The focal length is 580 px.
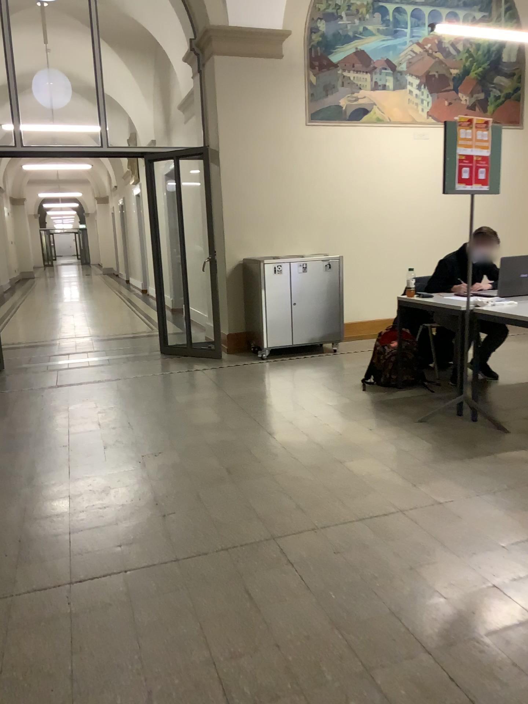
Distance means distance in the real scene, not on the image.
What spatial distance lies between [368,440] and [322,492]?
2.52 ft

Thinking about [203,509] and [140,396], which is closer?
[203,509]

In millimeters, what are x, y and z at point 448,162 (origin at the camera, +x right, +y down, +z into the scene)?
(1098, -1078, 3455)

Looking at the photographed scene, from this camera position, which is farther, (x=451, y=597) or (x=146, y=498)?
(x=146, y=498)

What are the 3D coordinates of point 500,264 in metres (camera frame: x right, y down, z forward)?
(1.87, -0.63, 4.59)

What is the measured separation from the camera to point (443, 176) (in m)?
3.48

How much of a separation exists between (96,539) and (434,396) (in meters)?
2.72

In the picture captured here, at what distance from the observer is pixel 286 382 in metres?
4.89

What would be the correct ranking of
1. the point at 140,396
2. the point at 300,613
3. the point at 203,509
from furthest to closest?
the point at 140,396 > the point at 203,509 > the point at 300,613

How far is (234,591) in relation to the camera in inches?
80.7

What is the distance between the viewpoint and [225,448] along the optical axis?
11.3ft

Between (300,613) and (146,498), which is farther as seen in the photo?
(146,498)

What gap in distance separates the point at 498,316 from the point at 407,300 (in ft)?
3.48

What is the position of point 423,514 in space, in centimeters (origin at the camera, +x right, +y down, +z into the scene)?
(70, 74, 253)

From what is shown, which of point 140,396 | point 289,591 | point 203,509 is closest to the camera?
point 289,591

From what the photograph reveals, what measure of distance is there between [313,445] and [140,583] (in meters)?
1.52

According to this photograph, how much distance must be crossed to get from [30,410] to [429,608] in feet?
11.1

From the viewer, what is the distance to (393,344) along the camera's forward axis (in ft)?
15.1

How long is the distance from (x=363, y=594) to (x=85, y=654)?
0.91m

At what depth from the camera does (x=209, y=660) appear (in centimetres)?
172

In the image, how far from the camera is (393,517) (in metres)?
2.52

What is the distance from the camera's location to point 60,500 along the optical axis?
284cm

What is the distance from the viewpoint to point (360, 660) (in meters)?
1.69
